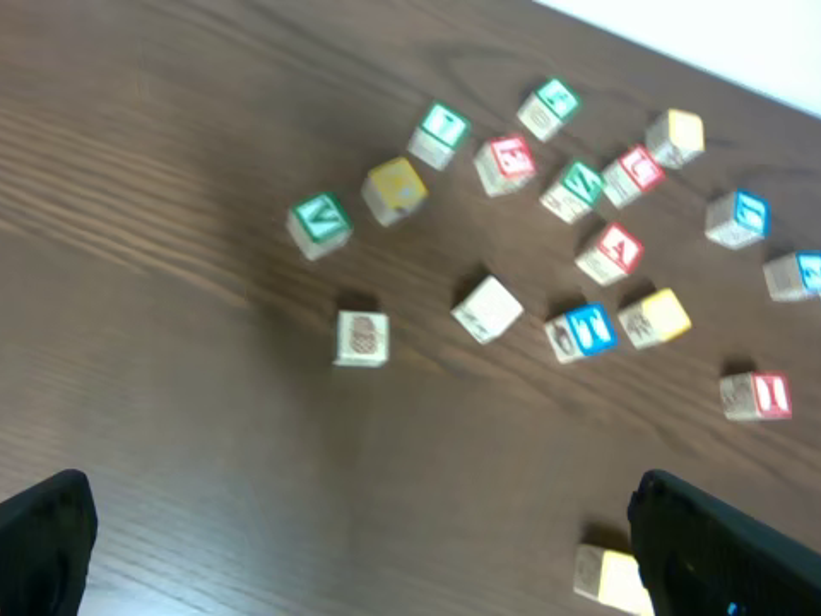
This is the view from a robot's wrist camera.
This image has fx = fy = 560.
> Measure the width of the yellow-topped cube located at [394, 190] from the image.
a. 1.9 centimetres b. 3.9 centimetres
b
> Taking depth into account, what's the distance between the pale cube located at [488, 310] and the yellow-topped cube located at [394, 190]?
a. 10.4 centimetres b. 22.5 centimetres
a
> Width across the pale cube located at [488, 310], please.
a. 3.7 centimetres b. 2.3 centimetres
a
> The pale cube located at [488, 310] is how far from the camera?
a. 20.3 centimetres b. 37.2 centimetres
b
